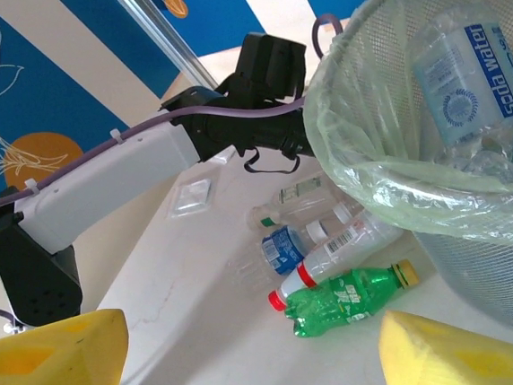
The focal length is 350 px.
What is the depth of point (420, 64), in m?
0.292
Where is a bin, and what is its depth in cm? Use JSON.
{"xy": [394, 183], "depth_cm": 18.5}
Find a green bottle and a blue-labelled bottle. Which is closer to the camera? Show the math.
Green bottle: at (344, 300), depth ≈ 40.8 cm
Blue-labelled bottle: at (282, 249), depth ≈ 49.8 cm
Comparison: 40.8 < 49.8
Answer: green bottle
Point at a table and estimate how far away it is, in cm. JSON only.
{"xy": [205, 336], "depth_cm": 56.3}
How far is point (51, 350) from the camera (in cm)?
7.0
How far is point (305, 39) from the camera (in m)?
0.686
